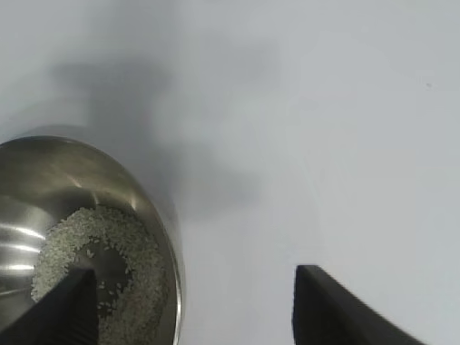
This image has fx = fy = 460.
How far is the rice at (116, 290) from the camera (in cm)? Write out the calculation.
Physical span ≈ 8.5 cm
Opposite edges: (54, 226), (155, 331)
Apparent span = √((155 - 54)² + (331 - 226)²) = 146 px
Depth = focal length · physical span / apparent span = 460 · 8.5 / 146 = 26.8 cm
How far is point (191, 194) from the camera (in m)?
0.257
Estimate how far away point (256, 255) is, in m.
0.243
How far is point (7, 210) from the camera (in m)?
0.259
